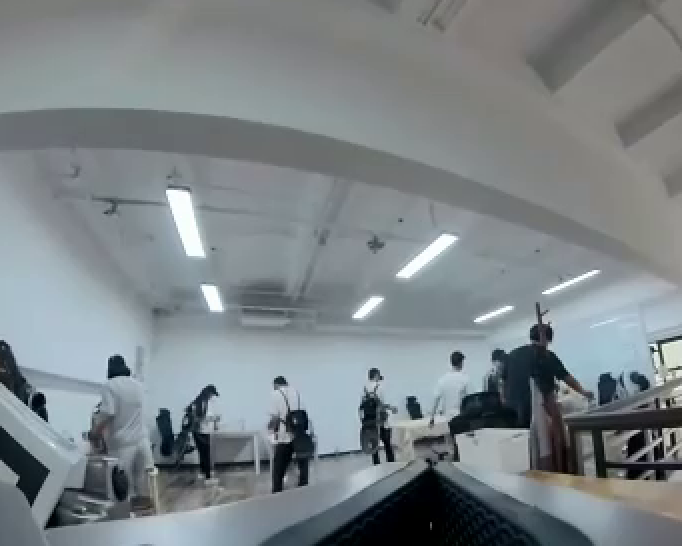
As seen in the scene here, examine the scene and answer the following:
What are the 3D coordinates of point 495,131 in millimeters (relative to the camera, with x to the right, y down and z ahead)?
(822, -840, 1492)

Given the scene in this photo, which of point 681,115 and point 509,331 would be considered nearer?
point 681,115

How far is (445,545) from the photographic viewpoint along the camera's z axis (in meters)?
0.077

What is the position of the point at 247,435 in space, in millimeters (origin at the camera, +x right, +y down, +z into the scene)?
(-1761, 2732, 4921)

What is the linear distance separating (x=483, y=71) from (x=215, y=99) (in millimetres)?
1692

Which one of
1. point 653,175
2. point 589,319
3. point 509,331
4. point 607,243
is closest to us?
point 607,243

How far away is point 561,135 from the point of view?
1833 mm

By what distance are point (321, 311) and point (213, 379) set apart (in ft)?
7.959

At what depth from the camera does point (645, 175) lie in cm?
249.2

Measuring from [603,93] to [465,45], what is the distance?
1665mm

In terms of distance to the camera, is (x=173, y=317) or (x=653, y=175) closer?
(x=653, y=175)

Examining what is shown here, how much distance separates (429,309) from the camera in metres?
6.022

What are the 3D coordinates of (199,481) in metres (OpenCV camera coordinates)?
(-2.356, 3.020, 3.998)

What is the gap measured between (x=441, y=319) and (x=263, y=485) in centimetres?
446.1

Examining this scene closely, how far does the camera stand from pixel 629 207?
1.923 metres

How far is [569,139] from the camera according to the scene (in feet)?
6.141

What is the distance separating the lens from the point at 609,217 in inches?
66.34

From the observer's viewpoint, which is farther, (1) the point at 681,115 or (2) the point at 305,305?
(2) the point at 305,305

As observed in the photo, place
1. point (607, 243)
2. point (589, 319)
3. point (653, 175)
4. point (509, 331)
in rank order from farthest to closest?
point (509, 331)
point (589, 319)
point (653, 175)
point (607, 243)

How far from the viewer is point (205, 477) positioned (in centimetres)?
426.7

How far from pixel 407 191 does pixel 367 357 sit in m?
5.135

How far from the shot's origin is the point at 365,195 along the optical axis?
359.1 cm

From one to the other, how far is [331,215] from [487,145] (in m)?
2.492
